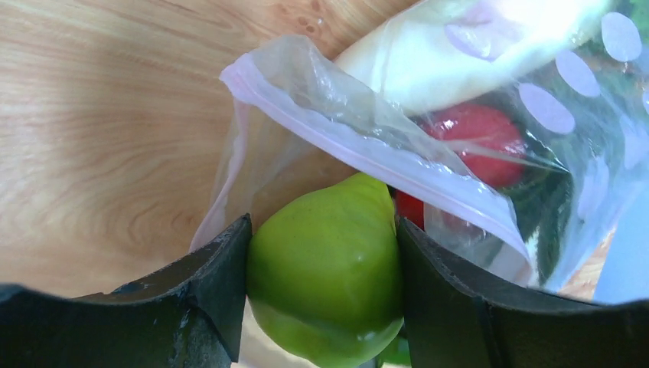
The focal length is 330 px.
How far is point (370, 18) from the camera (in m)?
0.181
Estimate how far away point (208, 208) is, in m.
0.153
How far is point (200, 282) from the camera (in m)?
0.081
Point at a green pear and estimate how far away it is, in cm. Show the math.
Location: (324, 277)
Opposite edges: (246, 280), (399, 266)
Size in the image = √((399 - 246)² + (280 - 266)²) = 154 px
Actual size ≈ 5.7 cm
Depth = focal length · actual size / size in the image = 330 · 5.7 / 154 = 12.2 cm
